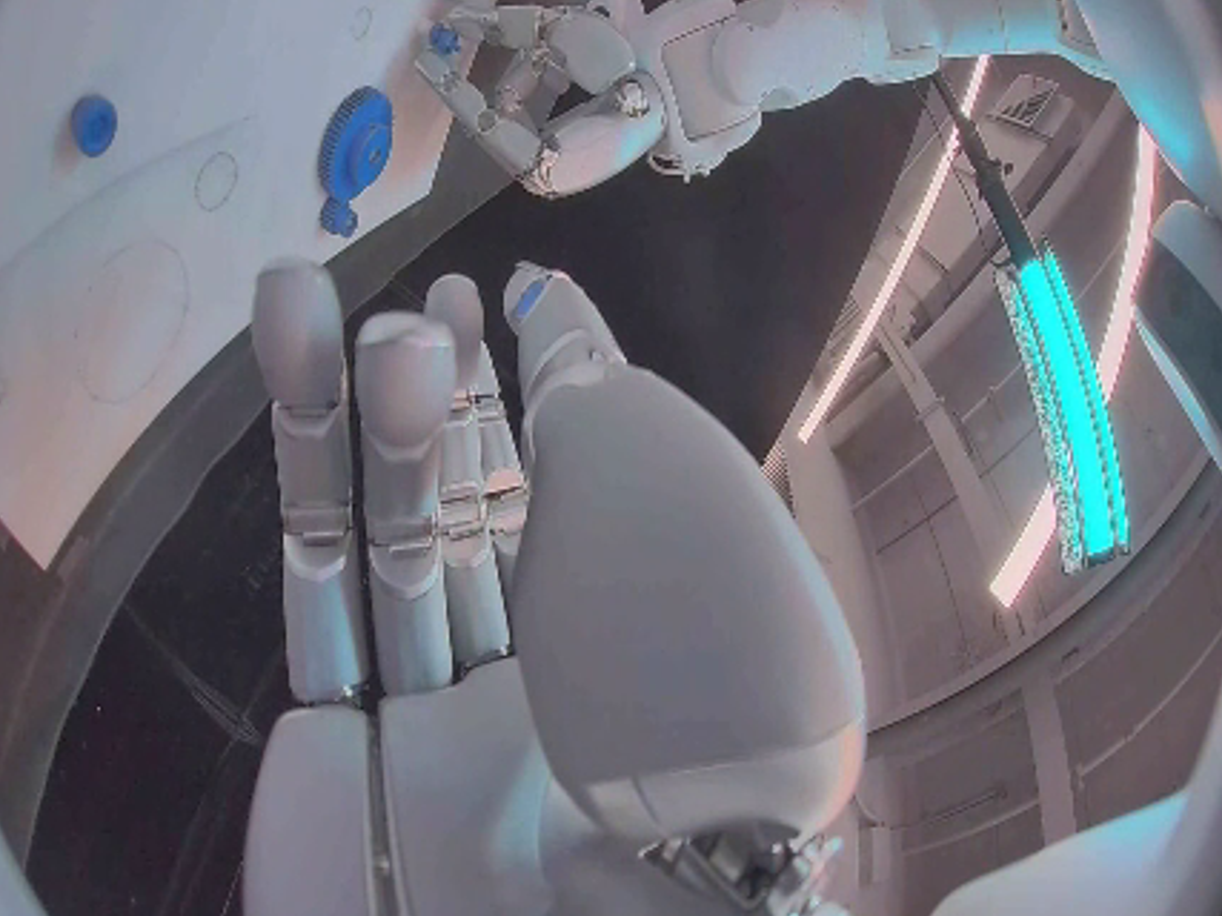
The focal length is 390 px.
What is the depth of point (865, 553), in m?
1.978
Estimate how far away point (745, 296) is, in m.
0.988
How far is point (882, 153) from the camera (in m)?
0.777
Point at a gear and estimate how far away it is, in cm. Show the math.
Pixel: (353, 150)
Edge pixels: (354, 93), (354, 198)
Span in the image = 198 − 93 = 105 px
Actual span ≈ 5.6 cm
Distance from the camera = focal length × actual span / span in the image = 390 × 5.6 / 105 = 20.8 cm
